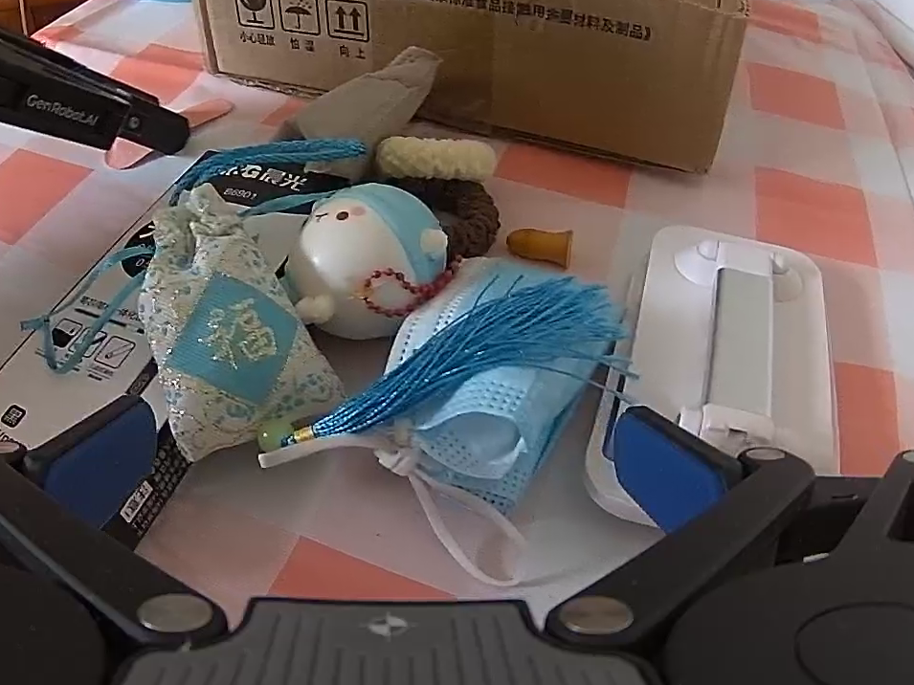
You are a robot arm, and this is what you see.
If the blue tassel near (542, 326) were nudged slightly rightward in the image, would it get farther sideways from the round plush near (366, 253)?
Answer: yes
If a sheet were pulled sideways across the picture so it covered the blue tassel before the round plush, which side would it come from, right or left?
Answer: right
